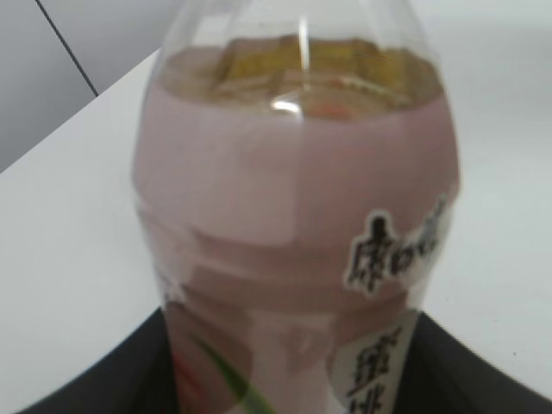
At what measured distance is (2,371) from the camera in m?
0.245

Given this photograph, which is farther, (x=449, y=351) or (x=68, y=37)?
(x=68, y=37)

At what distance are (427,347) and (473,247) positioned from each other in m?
0.174

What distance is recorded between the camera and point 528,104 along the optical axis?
306mm

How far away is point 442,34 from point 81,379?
40.6 cm

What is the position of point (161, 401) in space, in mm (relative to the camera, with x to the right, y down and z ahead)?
(-23, 42, 86)

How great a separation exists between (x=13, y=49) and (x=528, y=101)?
1.697ft

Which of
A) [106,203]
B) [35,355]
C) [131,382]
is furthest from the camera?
[106,203]

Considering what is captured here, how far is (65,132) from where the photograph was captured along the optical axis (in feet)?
1.340

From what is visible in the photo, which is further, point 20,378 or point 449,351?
point 20,378

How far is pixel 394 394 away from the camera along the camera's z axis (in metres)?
0.099

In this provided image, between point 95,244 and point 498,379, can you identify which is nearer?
point 498,379

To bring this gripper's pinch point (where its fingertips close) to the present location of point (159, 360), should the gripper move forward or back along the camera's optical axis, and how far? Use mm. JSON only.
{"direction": "back", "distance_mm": 35}

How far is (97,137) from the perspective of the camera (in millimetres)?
391

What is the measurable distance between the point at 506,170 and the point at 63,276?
0.970 feet

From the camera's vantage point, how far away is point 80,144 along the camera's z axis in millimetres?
389

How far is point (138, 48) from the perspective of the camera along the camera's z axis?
23.85 inches

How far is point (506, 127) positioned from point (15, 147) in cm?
51.4

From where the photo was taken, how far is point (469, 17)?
0.399 metres

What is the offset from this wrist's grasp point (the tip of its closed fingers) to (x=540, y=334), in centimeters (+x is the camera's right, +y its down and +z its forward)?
(12.2, 3.2, 8.3)

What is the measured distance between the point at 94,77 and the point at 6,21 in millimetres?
123

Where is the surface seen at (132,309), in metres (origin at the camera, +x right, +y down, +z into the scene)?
(-0.086, 0.070, 0.255)

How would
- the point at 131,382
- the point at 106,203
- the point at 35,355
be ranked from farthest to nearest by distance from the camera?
the point at 106,203, the point at 35,355, the point at 131,382

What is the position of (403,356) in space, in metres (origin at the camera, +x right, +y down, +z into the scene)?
(0.028, 0.036, 0.095)

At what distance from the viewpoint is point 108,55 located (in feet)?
1.903

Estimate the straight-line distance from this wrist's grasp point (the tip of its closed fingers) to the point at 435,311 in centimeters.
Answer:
12.7

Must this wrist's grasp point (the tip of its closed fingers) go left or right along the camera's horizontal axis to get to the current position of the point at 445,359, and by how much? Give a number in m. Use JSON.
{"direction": "right", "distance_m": 0.030}
